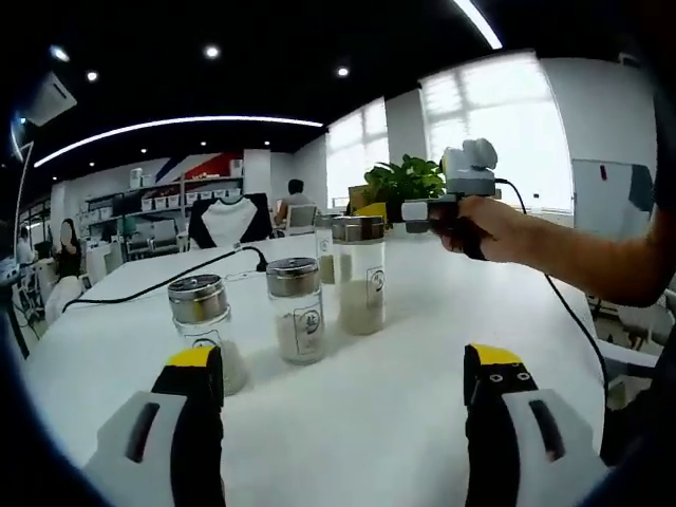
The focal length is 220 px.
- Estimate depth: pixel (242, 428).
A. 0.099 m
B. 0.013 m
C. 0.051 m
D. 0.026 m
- A.
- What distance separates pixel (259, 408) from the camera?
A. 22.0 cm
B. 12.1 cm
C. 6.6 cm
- B.
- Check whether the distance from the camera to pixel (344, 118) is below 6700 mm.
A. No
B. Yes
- B.
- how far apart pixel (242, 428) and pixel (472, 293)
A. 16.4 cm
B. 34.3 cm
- B.
